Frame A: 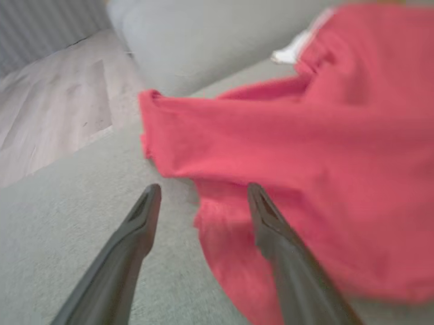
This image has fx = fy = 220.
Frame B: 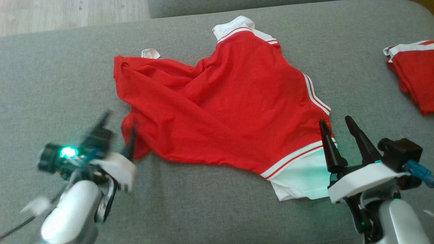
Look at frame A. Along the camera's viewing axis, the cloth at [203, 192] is 16.5 cm out.
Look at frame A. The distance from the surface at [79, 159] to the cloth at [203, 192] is 20.8 cm.
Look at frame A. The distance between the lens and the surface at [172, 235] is 16.3 cm.
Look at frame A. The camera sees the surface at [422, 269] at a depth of 11.4 cm.
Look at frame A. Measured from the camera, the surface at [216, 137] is 16.6 cm away.
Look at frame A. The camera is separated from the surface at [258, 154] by 15.9 cm.
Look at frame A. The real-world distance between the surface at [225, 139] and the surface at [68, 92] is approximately 184.9 cm.
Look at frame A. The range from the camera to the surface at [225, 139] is 16.5 cm.
